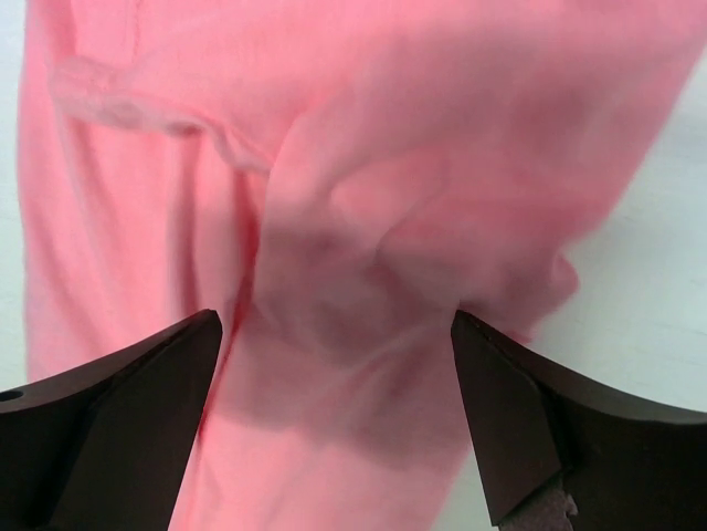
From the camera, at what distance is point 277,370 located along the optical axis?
0.559ft

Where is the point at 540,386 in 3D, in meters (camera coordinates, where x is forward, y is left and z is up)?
(0.084, -0.036, -0.022)

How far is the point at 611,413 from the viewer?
0.07 meters

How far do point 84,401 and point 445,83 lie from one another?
0.12 metres

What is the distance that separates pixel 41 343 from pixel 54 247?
2.12 inches

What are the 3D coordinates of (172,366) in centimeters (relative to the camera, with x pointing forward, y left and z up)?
(11.0, 4.6, -2.4)

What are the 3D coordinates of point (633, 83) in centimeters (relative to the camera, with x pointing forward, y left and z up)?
(12.0, -7.8, 5.3)

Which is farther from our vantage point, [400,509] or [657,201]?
[400,509]

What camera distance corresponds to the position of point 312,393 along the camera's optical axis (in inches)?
6.78

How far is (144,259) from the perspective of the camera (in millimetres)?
167

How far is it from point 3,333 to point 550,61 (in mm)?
252

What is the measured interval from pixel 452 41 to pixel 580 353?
0.369 feet

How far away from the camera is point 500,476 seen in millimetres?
102

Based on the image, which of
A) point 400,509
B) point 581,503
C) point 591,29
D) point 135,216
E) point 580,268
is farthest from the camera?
point 400,509

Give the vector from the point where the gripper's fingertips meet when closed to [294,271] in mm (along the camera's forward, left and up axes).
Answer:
(2, 15, 17)

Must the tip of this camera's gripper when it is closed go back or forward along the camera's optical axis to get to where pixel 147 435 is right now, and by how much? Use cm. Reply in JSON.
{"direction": "back", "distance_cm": 5.2}

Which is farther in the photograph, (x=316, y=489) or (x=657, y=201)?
(x=316, y=489)

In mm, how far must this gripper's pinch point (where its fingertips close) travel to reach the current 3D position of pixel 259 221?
44

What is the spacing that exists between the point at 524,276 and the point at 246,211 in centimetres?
9.7

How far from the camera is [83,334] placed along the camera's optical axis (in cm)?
19.0

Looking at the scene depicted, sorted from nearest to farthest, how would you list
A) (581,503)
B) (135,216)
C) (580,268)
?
(581,503) < (580,268) < (135,216)

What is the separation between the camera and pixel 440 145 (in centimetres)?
13.4

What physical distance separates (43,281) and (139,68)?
0.11 meters

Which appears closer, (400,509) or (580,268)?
(580,268)

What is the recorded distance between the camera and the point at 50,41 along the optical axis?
5.75 inches

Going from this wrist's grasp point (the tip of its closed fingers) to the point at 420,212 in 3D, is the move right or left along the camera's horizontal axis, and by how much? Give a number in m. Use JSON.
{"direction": "right", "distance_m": 0.028}

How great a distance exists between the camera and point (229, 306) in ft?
0.54
